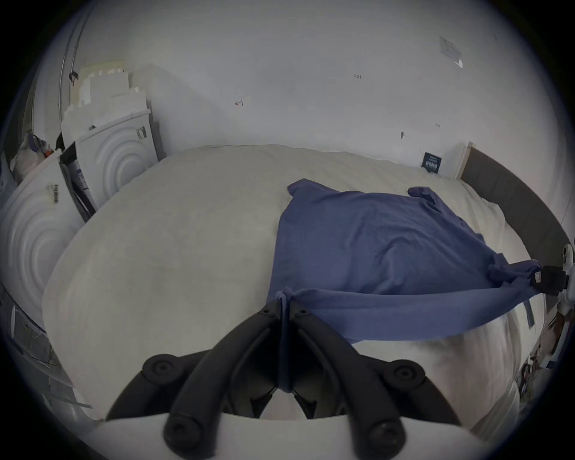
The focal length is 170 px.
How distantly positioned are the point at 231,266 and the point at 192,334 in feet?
0.413

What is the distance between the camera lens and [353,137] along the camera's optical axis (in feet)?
2.779

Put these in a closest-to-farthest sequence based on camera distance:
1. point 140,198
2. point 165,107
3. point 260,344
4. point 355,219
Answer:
point 260,344 → point 355,219 → point 140,198 → point 165,107

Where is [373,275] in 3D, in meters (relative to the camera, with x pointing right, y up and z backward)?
(0.132, -0.069, -0.235)

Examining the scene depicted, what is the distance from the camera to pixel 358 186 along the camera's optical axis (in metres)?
0.501

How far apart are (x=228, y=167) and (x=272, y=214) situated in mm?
343

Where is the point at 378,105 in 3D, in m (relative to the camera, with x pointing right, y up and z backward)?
(0.514, 0.711, -0.698)

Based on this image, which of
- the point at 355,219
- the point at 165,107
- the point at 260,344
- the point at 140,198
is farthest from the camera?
the point at 165,107

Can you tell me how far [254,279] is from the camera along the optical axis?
25.0 centimetres

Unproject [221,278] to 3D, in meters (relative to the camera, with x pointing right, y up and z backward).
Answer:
(-0.105, -0.076, -0.248)

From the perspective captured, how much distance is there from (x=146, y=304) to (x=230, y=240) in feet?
0.643

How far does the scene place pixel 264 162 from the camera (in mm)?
626

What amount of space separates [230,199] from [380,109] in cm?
95.7

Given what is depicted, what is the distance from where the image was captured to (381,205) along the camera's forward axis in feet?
1.216

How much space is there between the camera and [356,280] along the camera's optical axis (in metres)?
0.227

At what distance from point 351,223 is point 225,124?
37.93 inches

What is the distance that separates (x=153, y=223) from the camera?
0.338 metres

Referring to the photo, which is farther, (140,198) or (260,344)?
(140,198)

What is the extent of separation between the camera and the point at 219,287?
0.777 ft

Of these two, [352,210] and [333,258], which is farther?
[352,210]

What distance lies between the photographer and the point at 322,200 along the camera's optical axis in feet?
1.209

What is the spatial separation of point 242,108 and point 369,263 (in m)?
1.006

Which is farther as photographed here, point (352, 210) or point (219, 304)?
point (352, 210)
